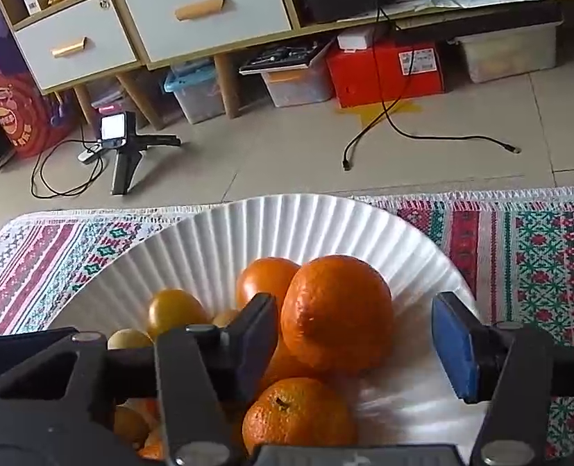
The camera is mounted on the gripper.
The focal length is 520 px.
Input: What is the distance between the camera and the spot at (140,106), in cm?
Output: ~121.9 cm
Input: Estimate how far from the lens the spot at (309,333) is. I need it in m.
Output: ~0.169 m
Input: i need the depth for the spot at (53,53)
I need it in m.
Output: ~1.160 m
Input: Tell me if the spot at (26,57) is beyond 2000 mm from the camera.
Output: No
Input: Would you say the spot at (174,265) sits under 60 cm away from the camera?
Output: Yes
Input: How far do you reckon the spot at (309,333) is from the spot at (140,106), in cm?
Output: ~116.5 cm
